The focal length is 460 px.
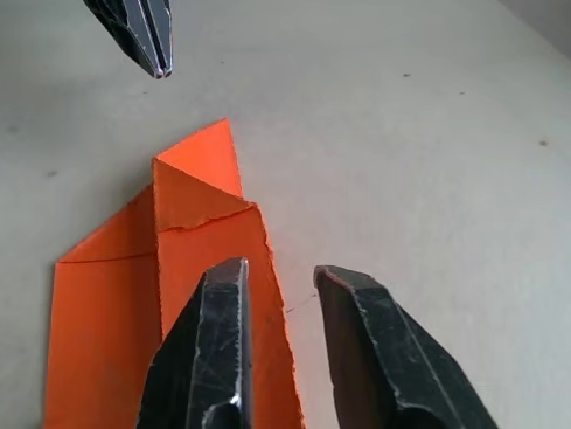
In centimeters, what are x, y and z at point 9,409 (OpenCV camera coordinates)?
(-8.5, 6.0, 13.4)

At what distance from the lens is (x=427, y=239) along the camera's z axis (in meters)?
0.18

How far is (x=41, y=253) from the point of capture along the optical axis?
0.17 m

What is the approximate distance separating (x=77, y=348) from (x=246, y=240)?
0.222 feet

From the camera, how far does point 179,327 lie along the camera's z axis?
0.07 m

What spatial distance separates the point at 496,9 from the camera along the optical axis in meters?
0.29

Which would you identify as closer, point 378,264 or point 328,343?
point 328,343

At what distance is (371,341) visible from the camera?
0.228ft

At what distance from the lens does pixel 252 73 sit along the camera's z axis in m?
0.24

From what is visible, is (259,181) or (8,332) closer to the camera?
(8,332)

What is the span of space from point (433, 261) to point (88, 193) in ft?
0.47

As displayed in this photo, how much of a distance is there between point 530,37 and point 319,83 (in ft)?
0.44

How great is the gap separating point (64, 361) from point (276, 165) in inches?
4.51

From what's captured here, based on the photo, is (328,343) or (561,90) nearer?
(328,343)

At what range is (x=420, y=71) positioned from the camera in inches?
9.78

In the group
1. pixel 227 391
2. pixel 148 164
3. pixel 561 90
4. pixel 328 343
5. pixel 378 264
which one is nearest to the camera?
pixel 227 391

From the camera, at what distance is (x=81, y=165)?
0.641ft

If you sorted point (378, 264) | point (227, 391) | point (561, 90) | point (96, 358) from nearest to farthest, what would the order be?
point (227, 391) → point (96, 358) → point (378, 264) → point (561, 90)

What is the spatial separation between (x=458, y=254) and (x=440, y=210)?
21mm

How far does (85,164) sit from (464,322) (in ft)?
0.54

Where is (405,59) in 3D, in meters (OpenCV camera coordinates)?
(0.065, -0.085, 0.255)

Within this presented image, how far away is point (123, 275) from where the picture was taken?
164 millimetres

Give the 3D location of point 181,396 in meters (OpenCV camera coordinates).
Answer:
(-0.014, 0.024, 0.059)
